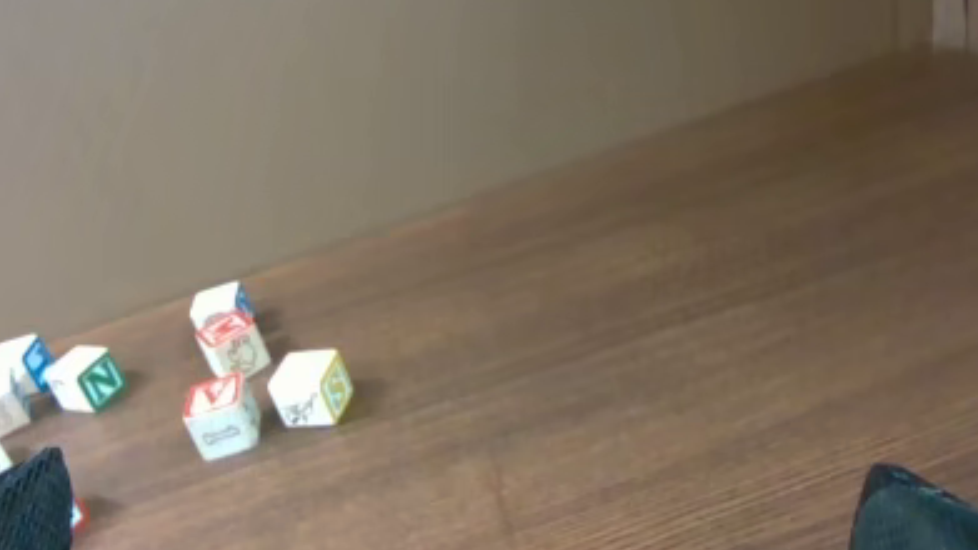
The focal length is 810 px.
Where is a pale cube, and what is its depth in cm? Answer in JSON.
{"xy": [311, 386], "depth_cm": 42.4}
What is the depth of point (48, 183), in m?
0.579
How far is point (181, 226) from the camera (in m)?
0.613
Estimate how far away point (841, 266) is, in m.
0.443
